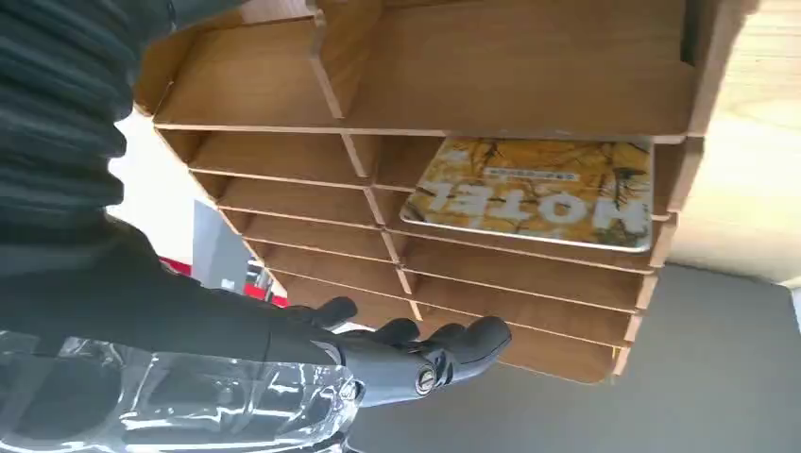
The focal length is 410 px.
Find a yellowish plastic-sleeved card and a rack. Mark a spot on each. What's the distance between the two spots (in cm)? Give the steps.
Yellowish plastic-sleeved card: pixel (552, 191), depth ≈ 8.9 cm
Rack: pixel (307, 98), depth ≈ 13.6 cm
Difference across the image ≈ 7.3 cm
Depth difference = 13.6 - 8.9 = 4.7 cm
Distance = sqrt(difference across the image^2 + depth difference^2) = sqrt(7.3^2 + 4.7^2) = 8.7 cm
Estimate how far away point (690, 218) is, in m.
0.288
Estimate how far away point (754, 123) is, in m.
0.184
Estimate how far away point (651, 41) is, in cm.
10.1
